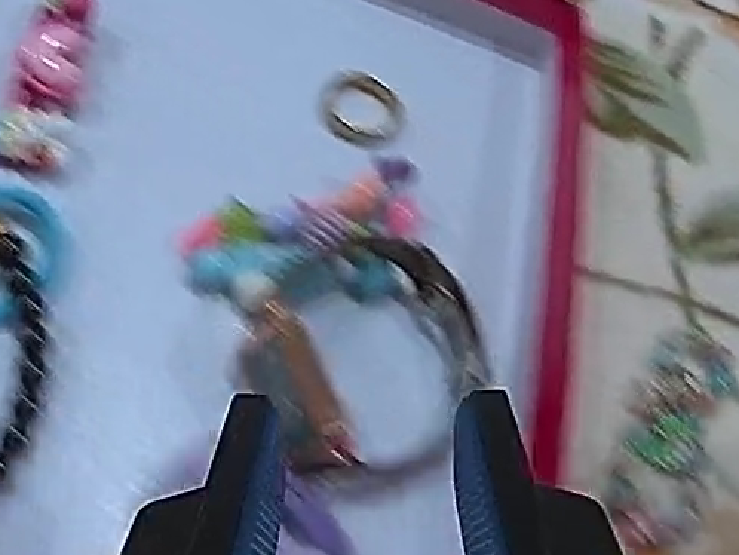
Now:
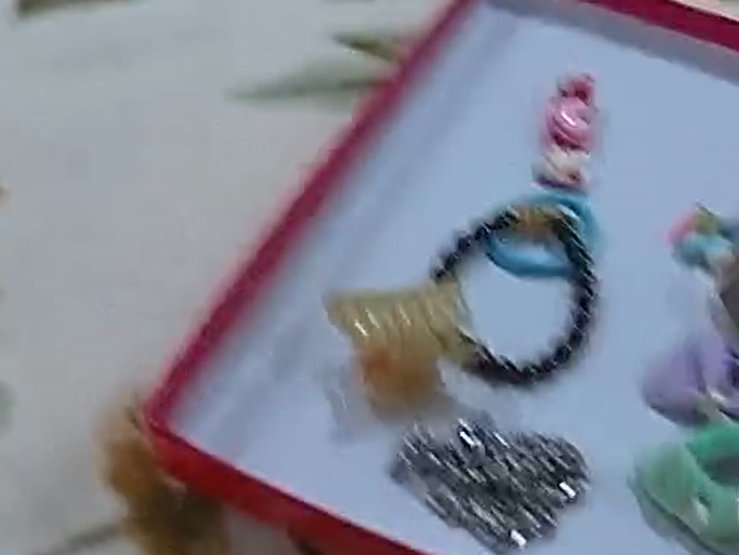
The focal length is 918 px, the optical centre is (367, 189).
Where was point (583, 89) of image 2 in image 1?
[79, 8]
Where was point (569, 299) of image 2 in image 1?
[10, 372]
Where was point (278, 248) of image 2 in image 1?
out of view
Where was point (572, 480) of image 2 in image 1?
out of view
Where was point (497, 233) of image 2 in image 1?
out of view
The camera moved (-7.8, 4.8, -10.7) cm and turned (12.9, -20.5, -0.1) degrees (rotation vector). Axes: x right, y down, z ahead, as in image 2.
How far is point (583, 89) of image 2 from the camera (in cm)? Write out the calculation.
Same point in image 1: (79, 8)
Lens distortion: too large to triangulate
Depth by eye ≈ 37.2 cm
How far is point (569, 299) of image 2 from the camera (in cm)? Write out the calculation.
Same point in image 1: (10, 372)
Lens distortion: too large to triangulate
Depth by eye ≈ 30.6 cm
